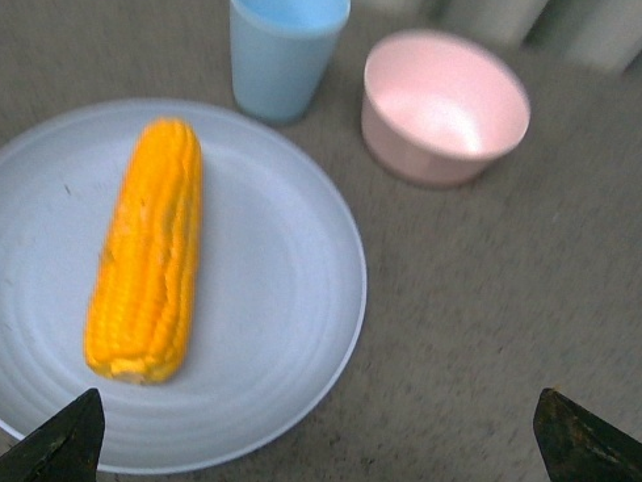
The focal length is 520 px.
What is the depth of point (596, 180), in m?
0.406
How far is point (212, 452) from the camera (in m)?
0.241
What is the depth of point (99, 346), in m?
0.234
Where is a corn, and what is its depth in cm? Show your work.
Location: (142, 298)
Edge pixels: (106, 243), (198, 256)
Span in pixels = sqrt((198 - 106)^2 + (256 - 243)^2) = 93 px
Physical span: about 4.6 cm
Depth = focal length * physical span / span in pixels = 520 * 4.6 / 93 = 25.7 cm
